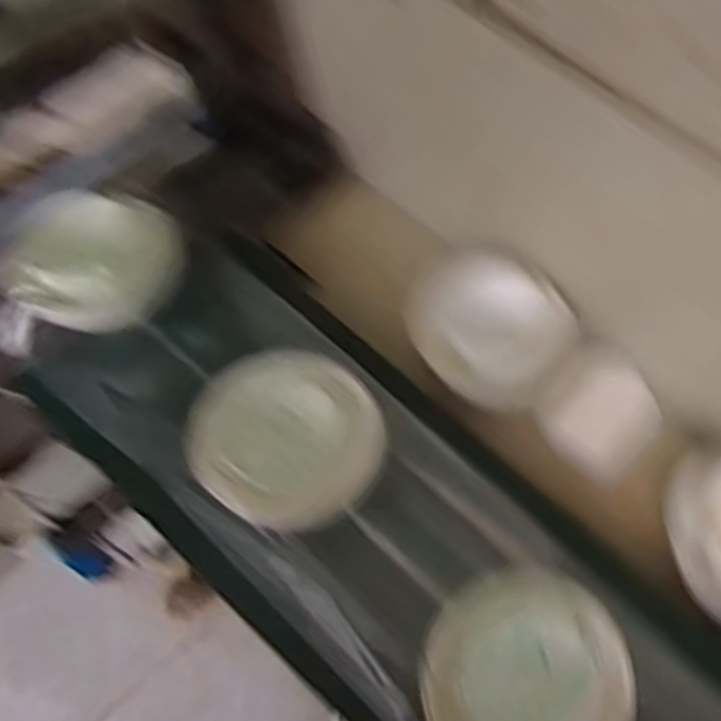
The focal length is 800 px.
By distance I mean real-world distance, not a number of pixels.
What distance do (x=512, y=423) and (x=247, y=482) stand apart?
0.657ft

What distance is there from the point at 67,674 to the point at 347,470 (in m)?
1.074

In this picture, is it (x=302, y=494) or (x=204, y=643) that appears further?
(x=204, y=643)

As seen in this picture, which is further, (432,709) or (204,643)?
(204,643)

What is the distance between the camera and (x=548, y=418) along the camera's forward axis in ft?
1.906

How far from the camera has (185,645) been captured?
1.349 m

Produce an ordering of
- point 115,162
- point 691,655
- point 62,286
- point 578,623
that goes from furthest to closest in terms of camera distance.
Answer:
point 115,162, point 62,286, point 691,655, point 578,623

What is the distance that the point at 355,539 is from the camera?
1.835ft

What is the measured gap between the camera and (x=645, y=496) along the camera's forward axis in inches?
22.27

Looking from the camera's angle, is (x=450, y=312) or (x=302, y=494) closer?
(x=302, y=494)

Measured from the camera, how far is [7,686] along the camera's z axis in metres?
1.375

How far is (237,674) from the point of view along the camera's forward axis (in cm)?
130.9

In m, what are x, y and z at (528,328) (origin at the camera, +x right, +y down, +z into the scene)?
(0.124, -0.022, 0.586)

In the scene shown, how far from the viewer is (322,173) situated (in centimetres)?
75.9

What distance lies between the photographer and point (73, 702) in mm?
1346

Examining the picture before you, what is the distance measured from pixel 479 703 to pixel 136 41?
0.543m

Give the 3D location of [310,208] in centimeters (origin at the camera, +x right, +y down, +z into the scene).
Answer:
(-3.9, -12.8, 75.0)

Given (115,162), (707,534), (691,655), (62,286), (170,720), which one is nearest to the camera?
(707,534)

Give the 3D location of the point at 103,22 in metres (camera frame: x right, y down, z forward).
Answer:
(-0.177, -0.235, 0.659)

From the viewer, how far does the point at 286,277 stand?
2.251 feet

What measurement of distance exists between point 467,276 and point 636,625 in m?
0.293

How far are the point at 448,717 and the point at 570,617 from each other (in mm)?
84

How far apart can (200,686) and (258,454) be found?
38.06 inches
